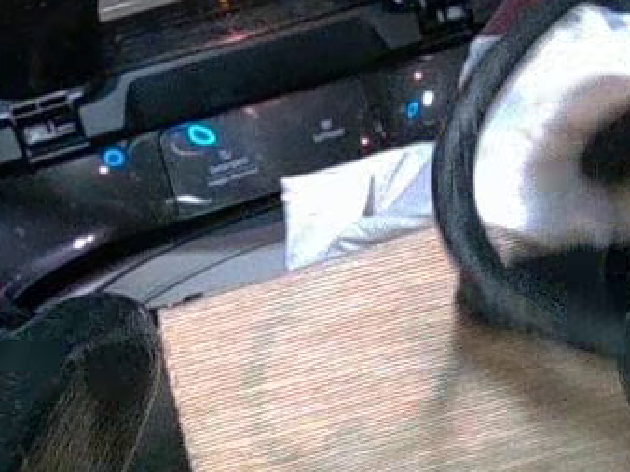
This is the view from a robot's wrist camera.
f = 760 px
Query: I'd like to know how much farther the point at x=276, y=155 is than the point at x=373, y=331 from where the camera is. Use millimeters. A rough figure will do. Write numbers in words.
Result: Four hundred eight millimetres
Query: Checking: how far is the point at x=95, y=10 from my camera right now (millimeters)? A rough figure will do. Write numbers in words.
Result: Five hundred seventy-one millimetres
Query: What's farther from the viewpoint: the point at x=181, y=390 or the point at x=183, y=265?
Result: The point at x=183, y=265
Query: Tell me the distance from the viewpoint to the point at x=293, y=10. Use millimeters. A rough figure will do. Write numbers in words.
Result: Six hundred nineteen millimetres
